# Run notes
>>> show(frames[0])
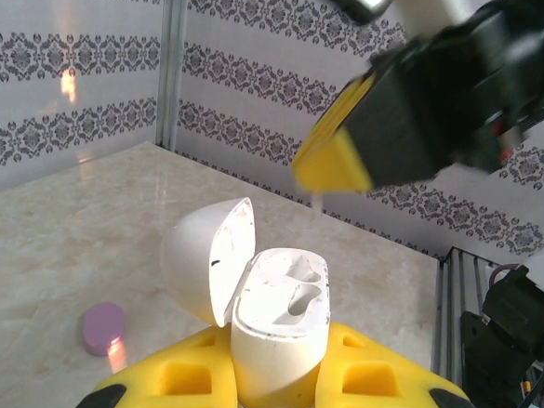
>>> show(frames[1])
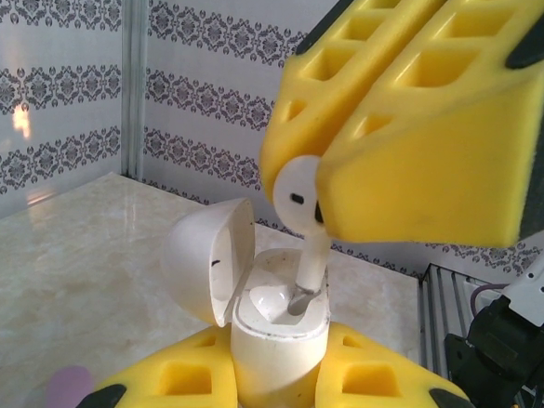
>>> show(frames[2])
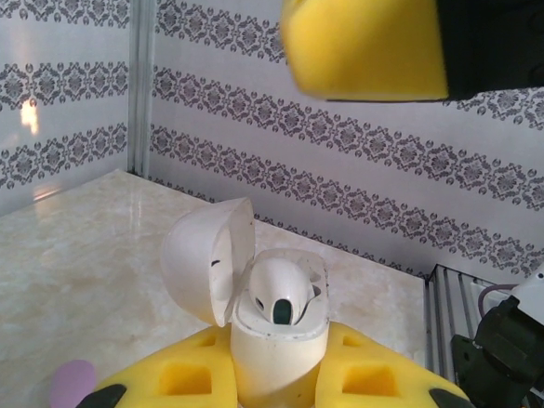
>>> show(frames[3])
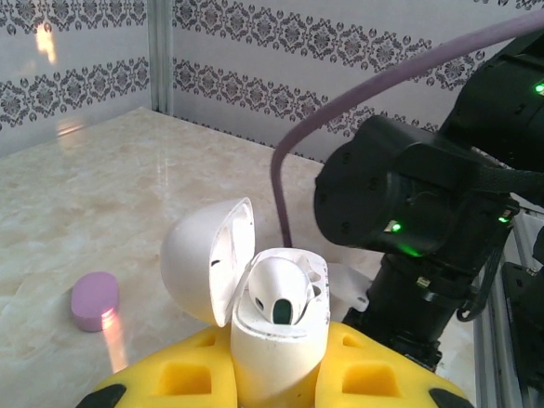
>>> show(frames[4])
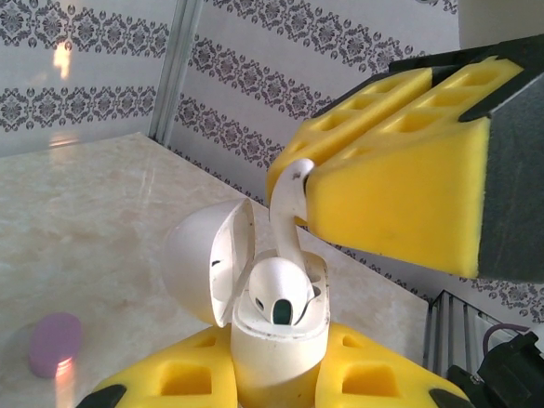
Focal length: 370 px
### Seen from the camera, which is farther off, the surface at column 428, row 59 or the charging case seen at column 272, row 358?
The surface at column 428, row 59

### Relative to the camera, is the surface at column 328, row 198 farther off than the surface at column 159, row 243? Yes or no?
No

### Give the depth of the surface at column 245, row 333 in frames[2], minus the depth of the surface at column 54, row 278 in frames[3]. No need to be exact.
-12 inches

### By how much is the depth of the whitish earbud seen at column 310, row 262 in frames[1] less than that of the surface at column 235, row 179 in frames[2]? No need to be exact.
30 inches

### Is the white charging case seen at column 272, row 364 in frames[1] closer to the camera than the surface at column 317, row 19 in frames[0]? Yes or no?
Yes

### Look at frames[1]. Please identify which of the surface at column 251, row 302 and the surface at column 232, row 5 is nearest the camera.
The surface at column 251, row 302

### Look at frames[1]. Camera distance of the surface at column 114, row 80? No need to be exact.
Around 31 inches

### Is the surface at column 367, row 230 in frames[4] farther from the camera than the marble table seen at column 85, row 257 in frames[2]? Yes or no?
No

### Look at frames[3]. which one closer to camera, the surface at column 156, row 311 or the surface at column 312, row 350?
The surface at column 312, row 350

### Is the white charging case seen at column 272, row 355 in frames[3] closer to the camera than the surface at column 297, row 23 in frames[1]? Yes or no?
Yes

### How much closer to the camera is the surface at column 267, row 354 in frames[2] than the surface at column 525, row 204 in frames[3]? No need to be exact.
23 inches

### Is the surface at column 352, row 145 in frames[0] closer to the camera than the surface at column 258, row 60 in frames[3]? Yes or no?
Yes

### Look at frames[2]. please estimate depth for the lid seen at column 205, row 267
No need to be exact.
Around 3 inches

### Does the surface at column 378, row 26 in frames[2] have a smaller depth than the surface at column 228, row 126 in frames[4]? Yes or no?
Yes

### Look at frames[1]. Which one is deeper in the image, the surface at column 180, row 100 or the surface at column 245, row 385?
The surface at column 180, row 100

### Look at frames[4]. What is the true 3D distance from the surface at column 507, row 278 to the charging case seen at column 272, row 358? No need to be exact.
Around 2 inches

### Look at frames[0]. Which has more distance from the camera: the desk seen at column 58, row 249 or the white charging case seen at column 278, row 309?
The desk

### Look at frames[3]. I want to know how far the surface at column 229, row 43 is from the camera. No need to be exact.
Around 30 inches

